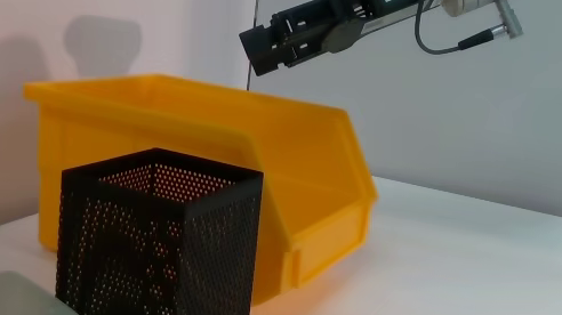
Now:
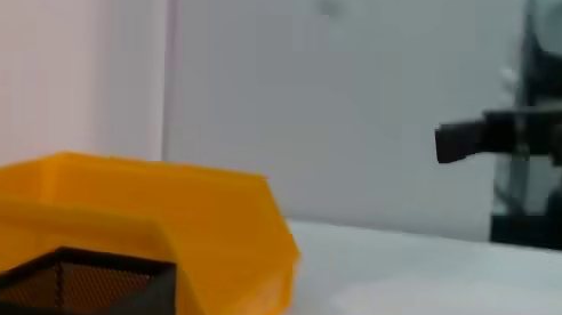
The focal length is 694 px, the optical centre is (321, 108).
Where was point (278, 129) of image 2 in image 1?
[362, 82]
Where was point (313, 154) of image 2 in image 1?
[395, 110]
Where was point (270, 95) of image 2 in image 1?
[357, 47]
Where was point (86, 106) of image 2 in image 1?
[180, 39]
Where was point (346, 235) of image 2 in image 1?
[421, 193]
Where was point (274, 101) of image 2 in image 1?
[361, 53]
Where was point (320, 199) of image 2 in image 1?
[398, 155]
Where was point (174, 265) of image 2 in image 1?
[261, 174]
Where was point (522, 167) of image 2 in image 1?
out of view
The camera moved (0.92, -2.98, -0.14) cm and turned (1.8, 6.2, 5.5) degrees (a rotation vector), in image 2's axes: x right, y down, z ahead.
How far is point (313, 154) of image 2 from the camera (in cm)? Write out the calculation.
Match in image 1: (395, 110)
Lens distortion: small
Corrected for the turn = (395, 110) rotated by (-1.8, -6.2, -5.5) degrees = (321, 128)
Disparity in y = 128 - 154 = -26 px
Pixels from centre = 128 - 108 = 20 px
Depth = (focal length * move down - pixels from centre * move ahead) / disparity = (694 * (-2.98) - 20 * (-0.14)) / (-26) = (-2068.12 - (-2.8)) / (-26) = -2065.32 / (-26) = 79.4 cm
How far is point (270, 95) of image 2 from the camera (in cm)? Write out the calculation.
Match in image 1: (357, 47)
Lens distortion: small
Corrected for the turn = (357, 47) rotated by (-1.8, -6.2, -5.5) degrees = (277, 69)
Disparity in y = 69 - 95 = -26 px
Pixels from centre = 69 - 108 = -39 px
Depth = (focal length * move down - pixels from centre * move ahead) / disparity = (694 * (-2.98) - (-39) * (-0.14)) / (-26) = (-2068.12 - 5.46) / (-26) = -2073.58 / (-26) = 79.8 cm
